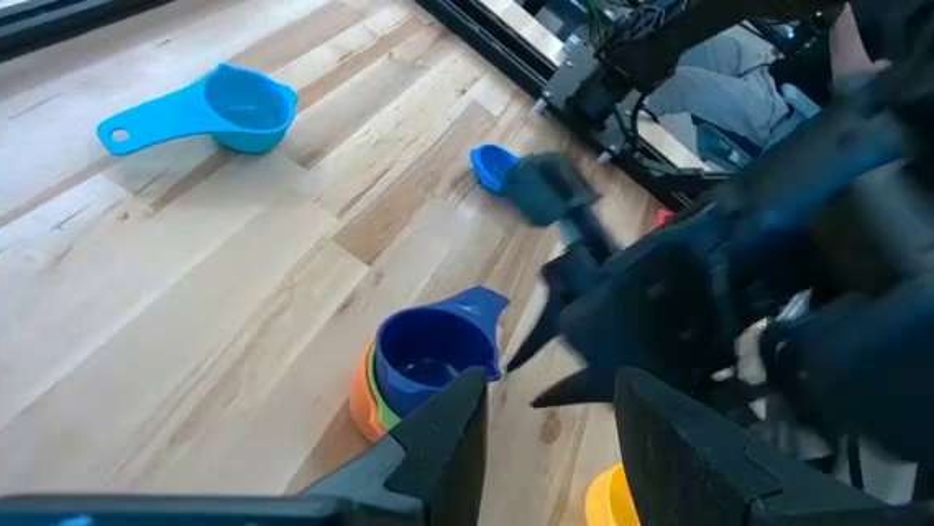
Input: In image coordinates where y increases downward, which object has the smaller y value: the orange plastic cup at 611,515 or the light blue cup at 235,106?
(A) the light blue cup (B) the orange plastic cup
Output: A
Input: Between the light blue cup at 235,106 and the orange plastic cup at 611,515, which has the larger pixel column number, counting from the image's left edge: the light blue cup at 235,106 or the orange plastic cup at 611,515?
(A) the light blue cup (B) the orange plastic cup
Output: B
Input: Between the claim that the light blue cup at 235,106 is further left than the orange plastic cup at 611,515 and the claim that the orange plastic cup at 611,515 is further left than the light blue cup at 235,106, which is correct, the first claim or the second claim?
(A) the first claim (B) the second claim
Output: A
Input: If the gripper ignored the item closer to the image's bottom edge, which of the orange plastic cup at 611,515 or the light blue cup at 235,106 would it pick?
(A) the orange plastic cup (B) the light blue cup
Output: B
